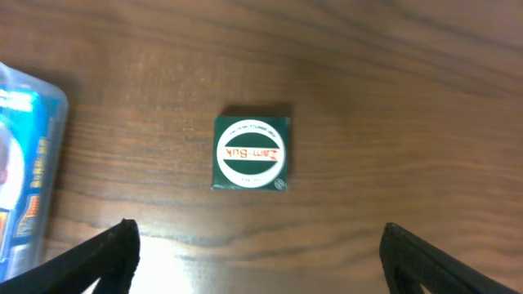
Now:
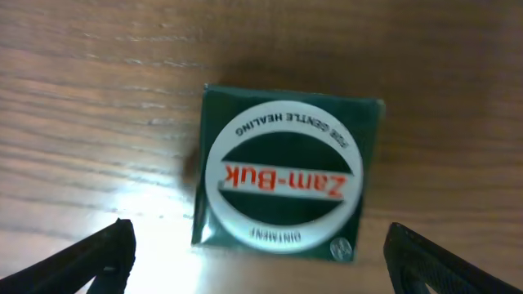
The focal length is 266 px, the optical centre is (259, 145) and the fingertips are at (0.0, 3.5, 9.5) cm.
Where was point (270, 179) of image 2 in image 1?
[244, 153]
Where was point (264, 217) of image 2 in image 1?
[243, 170]
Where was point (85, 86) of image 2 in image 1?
[155, 122]
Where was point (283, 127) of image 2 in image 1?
[248, 130]
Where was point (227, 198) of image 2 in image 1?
[226, 162]
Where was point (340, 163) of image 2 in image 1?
[274, 144]
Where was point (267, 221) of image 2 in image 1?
[244, 172]
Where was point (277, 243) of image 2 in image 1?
[250, 183]
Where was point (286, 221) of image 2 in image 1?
[253, 172]
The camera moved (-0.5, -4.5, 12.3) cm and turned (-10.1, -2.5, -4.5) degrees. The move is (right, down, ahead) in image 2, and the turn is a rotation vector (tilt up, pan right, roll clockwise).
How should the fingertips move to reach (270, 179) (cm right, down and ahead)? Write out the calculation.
Match in image 1: (244, 153)
Lens distortion: small
Without the rotation = (244, 153) rotated by (10.1, 2.5, 4.5) degrees = (257, 105)
Shift in y = 105 − 179 = -74 px
Pixels from centre = 105 − 145 = -40 px
Depth = (focal length × move down − pixels from centre × move ahead) / shift = (266 × (-4.5) − (-40) × 12.3) / (-74) = (-1197 − (-492)) / (-74) = -705 / (-74) = 9.5 cm
Right of the camera = (x − centre x) × depth / focal length = (270 − 259) × 9.5 / 266 = 0.4 cm
Down from the camera = (y − centre y) × depth / focal length = (179 − 145) × 9.5 / 266 = 1.2 cm
Offset = (right, down, depth) − fingertips = (0.4, 1.2, 9.5) − (0.0, 3.5, 9.5) = (0.4, -2.3, 0.0) cm
Between the fingers? no
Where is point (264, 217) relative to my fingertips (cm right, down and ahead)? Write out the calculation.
Match in image 1: (243, 170)
Lens distortion: small
Without the rotation = (243, 170) rotated by (10.1, 2.5, 4.5) degrees = (255, 122)
Shift in y = 122 − 217 = -95 px
Pixels from centre = 122 − 145 = -23 px
Depth = (focal length × move down − pixels from centre × move ahead) / shift = (266 × (-4.5) − (-23) × 12.3) / (-95) = (-1197 − (-282.9)) / (-95) = -914.1 / (-95) = 9.6 cm
Right of the camera = (x − centre x) × depth / focal length = (264 − 259) × 9.6 / 266 = 0.2 cm
Down from the camera = (y − centre y) × depth / focal length = (217 − 145) × 9.6 / 266 = 2.6 cm
Offset = (right, down, depth) − fingertips = (0.2, 2.6, 9.6) − (0.0, 3.5, 9.5) = (0.2, -0.9, 0.1) cm
Between the fingers? maybe
